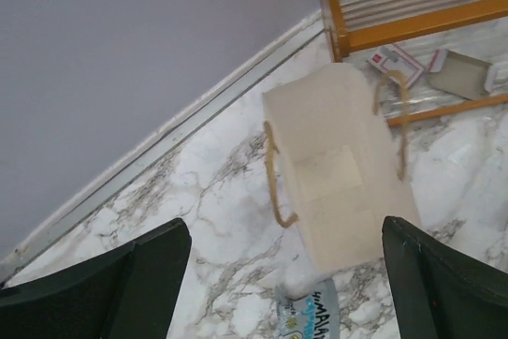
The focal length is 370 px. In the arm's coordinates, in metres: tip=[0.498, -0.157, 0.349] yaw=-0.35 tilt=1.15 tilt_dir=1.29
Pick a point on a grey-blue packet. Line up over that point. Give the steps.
Grey-blue packet: pixel (309, 318)
Spot straight below the gripper: (317, 250)
Offset right in the picture ≈ -0.029 m
Offset up in the picture ≈ -0.064 m
Picture right, in the arm's axes = (cos(yaw), sin(yaw)) = (cos(-0.35), sin(-0.35)) = (0.939, -0.343)
Picture up, in the arm's axes = (-sin(yaw), cos(yaw)) = (0.343, 0.939)
Move = offset right × picture right + offset up × picture up = -0.029 × (0.939, -0.343) + (-0.064) × (0.343, 0.939) = (-0.049, -0.050) m
Target = tip + move = (0.498, -0.157) + (-0.049, -0.050) = (0.449, -0.207) m
Distance to move = √((-0.049)² + (-0.050)²) = 0.070 m
Lined up before the move (within 0.02 m)? 0.070 ≥ 0.02, so no
